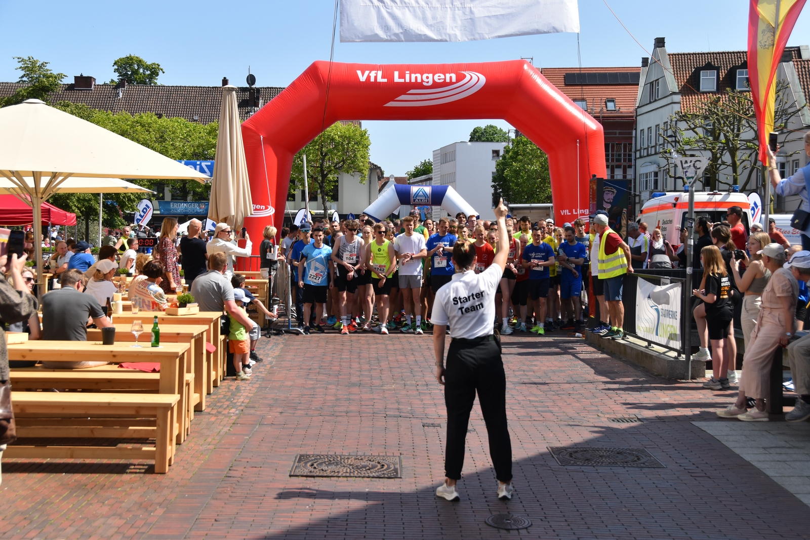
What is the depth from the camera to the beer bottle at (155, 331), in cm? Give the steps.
Opposite edges: (155, 315), (155, 347)
Physical size across the view ≈ 24.7 cm
Size in pixels = 347 − 315 = 32 px
Focal length ≈ 1210 px
Distance = focal length × physical size / size in pixels = 1210 × 24.7 / 32 = 934.0 cm
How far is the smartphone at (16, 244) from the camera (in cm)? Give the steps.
Opposite edges: (11, 230), (10, 260)
Physical size across the view ≈ 16.4 cm
Size in pixels = √((11 − 10)² + (260 − 230)²) = 30 px
Distance = focal length × physical size / size in pixels = 1210 × 16.4 / 30 = 661.5 cm
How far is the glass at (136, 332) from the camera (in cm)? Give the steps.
Opposite edges: (137, 319), (137, 347)
Physical size across the view ≈ 21.0 cm
Size in pixels = 347 − 319 = 28 px
Distance = focal length × physical size / size in pixels = 1210 × 21.0 / 28 = 907.5 cm
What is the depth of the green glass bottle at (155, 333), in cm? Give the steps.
Opposite edges: (155, 315), (155, 347)
Physical size across the view ≈ 24.6 cm
Size in pixels = 347 − 315 = 32 px
Distance = focal length × physical size / size in pixels = 1210 × 24.6 / 32 = 930.2 cm
